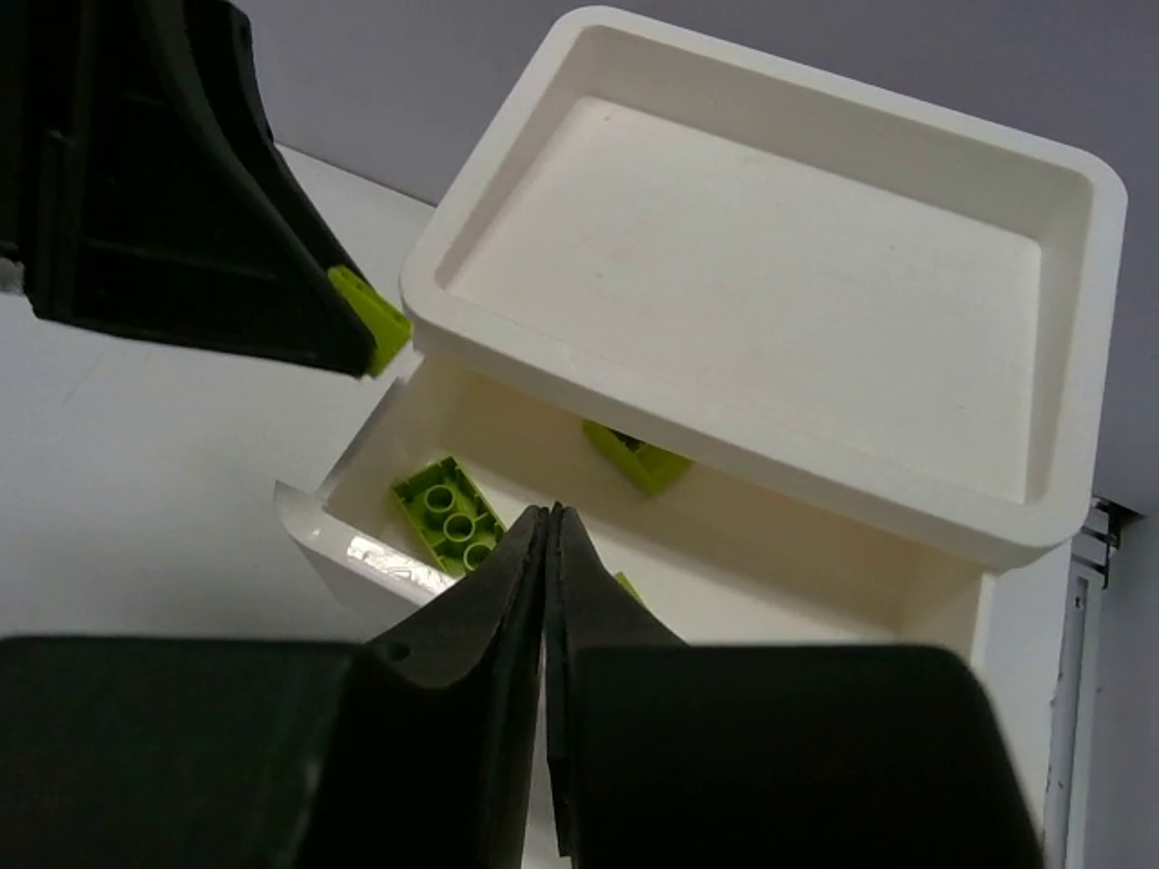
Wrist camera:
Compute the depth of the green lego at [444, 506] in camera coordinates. It's roughly 312 millimetres from the lens.
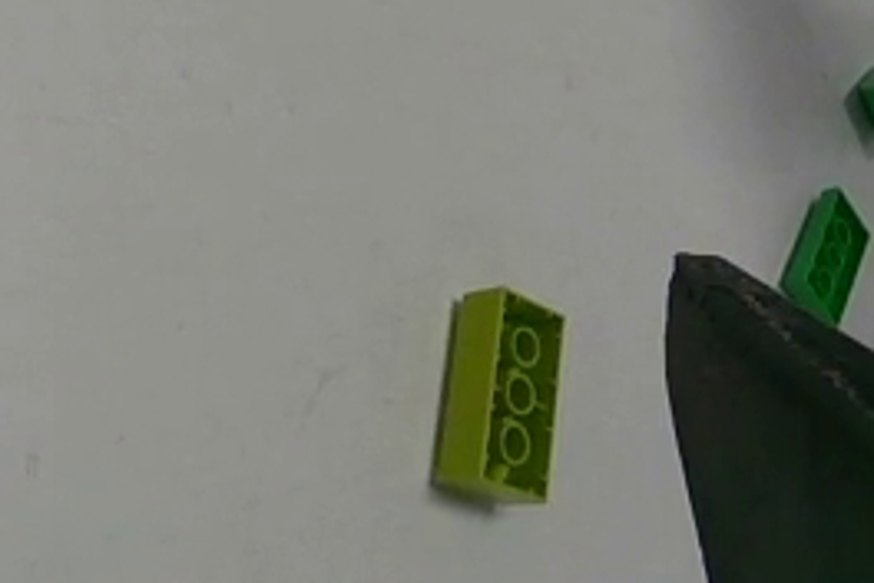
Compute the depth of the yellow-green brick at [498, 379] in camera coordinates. It's roughly 420 millimetres from the lens.
